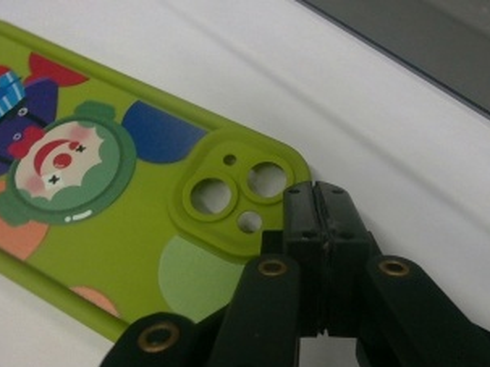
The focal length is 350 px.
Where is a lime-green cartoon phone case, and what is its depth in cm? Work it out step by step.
Location: (110, 189)
Edge pixels: (42, 296), (135, 81)
Size in the image = √((135 − 42)² + (296 − 81)²) = 234 px
Physical size ≈ 7.7 cm
Depth = focal length × physical size / size in the image = 350 × 7.7 / 234 = 11.5 cm
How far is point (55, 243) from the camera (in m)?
0.10
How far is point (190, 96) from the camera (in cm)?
14.0
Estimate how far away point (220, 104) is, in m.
0.14
